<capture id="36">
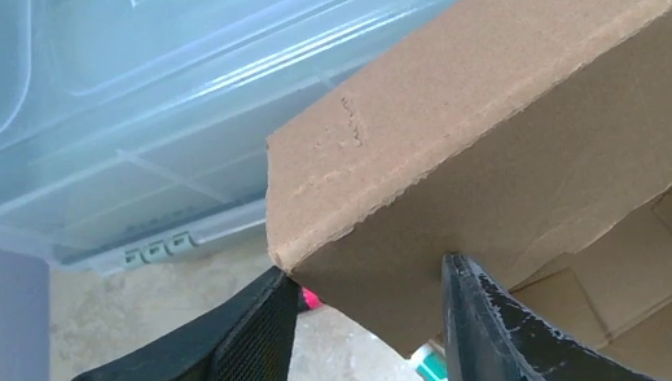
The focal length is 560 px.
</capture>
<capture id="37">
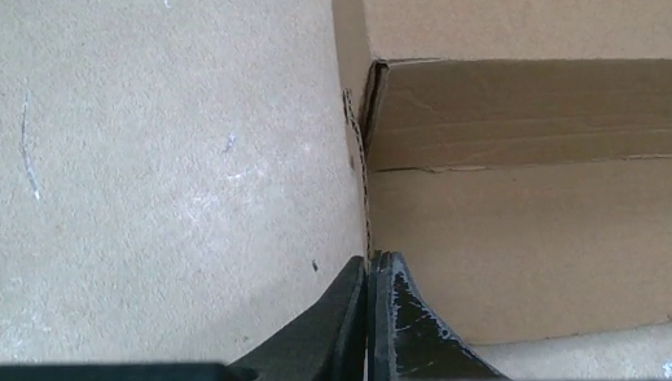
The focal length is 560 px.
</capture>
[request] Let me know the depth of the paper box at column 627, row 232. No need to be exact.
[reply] The distance between the lens and the paper box at column 627, row 232 is 17 cm.
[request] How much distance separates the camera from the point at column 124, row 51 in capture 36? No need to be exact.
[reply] The z-distance from the camera to the point at column 124, row 51 in capture 36 is 30 cm.
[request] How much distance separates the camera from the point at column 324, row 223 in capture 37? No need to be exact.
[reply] The estimated depth of the point at column 324, row 223 in capture 37 from the camera is 17 cm.
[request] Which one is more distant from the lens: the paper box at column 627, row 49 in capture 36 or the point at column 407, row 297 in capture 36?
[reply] Seen from the camera, of the paper box at column 627, row 49 in capture 36 and the point at column 407, row 297 in capture 36 the further one is the point at column 407, row 297 in capture 36.
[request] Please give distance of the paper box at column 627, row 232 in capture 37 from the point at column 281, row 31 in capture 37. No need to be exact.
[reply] The vector from the paper box at column 627, row 232 in capture 37 to the point at column 281, row 31 in capture 37 has a length of 14 cm.
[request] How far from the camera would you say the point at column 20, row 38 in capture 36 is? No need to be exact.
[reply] The camera sees the point at column 20, row 38 in capture 36 at a depth of 33 cm.
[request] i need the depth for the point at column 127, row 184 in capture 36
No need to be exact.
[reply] Measured from the camera, the point at column 127, row 184 in capture 36 is 32 cm away.
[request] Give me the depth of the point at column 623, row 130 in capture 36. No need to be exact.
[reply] The estimated depth of the point at column 623, row 130 in capture 36 from the camera is 13 cm.
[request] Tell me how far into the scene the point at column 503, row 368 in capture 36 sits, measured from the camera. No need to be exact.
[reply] The distance from the camera to the point at column 503, row 368 in capture 36 is 8 cm.
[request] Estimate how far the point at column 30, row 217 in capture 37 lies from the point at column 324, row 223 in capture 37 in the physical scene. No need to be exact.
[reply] The distance separating the point at column 324, row 223 in capture 37 and the point at column 30, row 217 in capture 37 is roughly 8 cm.
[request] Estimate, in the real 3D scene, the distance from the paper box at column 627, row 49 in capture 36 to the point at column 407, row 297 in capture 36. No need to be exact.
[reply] In the real scene, the paper box at column 627, row 49 in capture 36 and the point at column 407, row 297 in capture 36 are separated by 8 cm, point to point.
